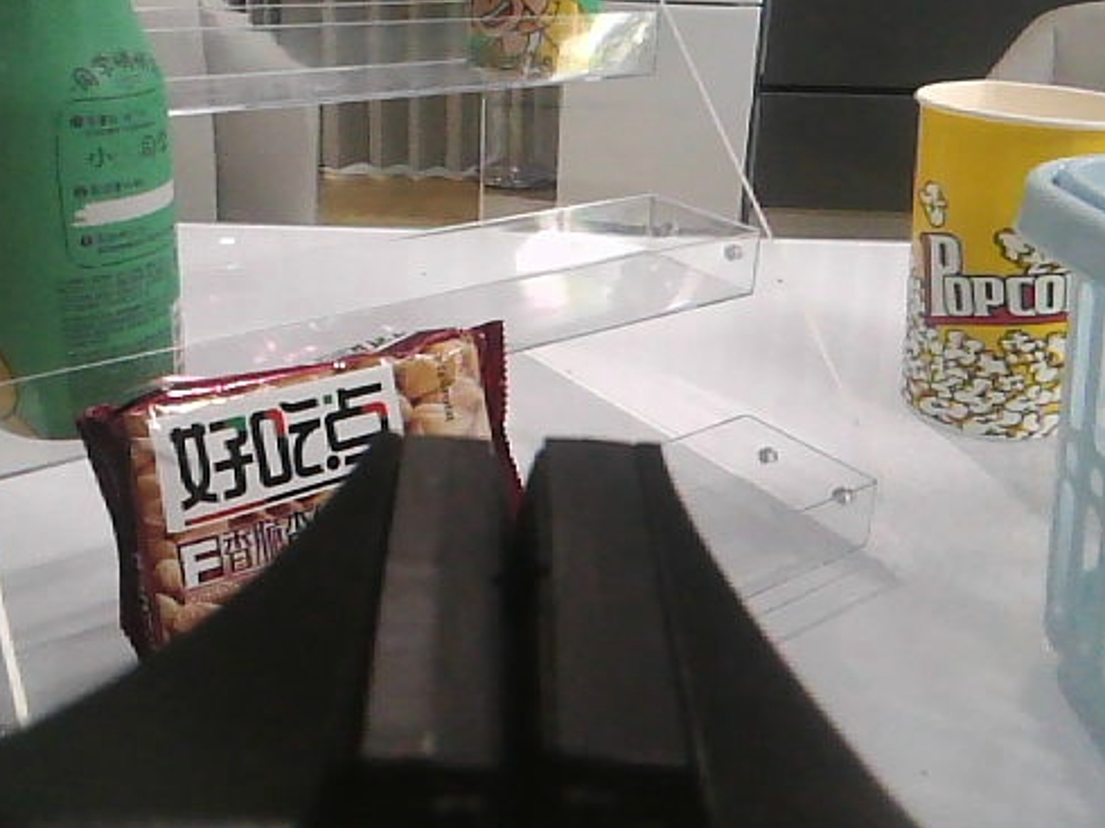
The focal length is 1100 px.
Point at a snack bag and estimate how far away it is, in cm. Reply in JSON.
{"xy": [213, 468], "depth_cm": 32.6}
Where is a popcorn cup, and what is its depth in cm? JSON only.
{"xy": [984, 348], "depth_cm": 57.7}
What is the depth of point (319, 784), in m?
0.06
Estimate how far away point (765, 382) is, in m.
0.66
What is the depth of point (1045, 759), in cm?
37.1
